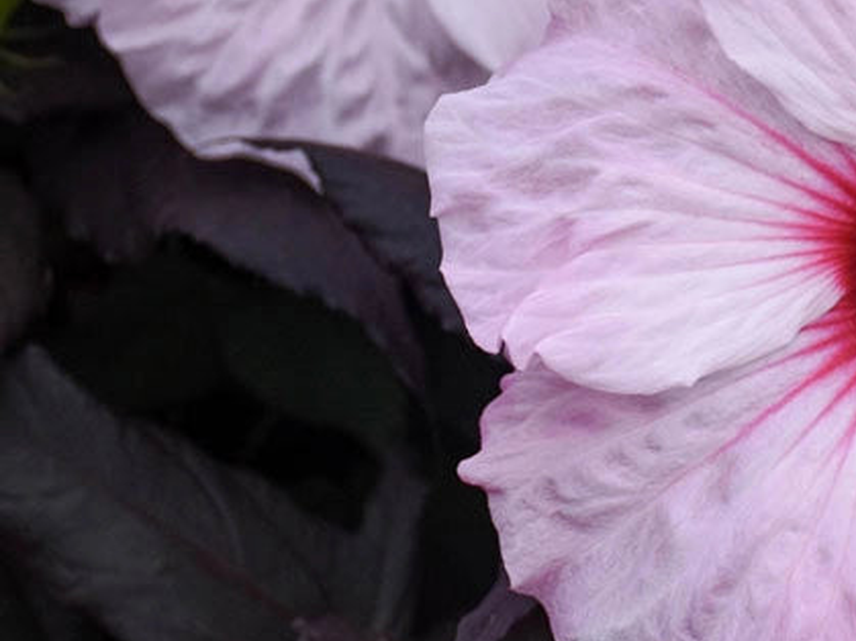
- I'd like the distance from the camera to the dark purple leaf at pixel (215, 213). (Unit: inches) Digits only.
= 25.1
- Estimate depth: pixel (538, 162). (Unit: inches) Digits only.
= 21.6
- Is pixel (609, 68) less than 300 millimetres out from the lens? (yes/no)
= no
